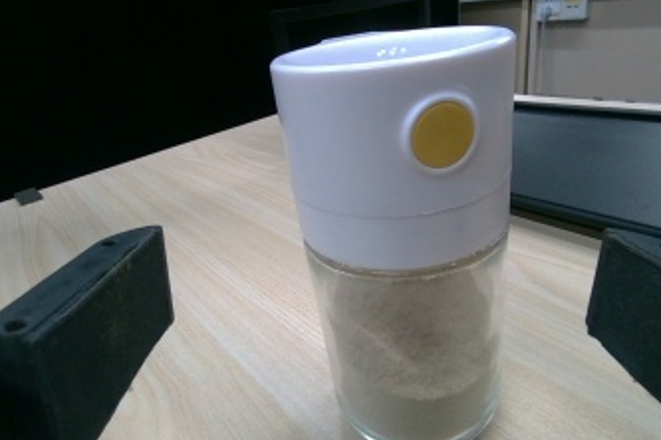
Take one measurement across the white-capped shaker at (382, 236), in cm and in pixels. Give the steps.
Physical size ≈ 5.0 cm
Endpoints: (304, 236), (505, 236)
Apparent size = 505 − 304 = 201 px
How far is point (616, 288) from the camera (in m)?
0.083
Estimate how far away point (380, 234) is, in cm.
9.5
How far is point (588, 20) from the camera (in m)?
1.352
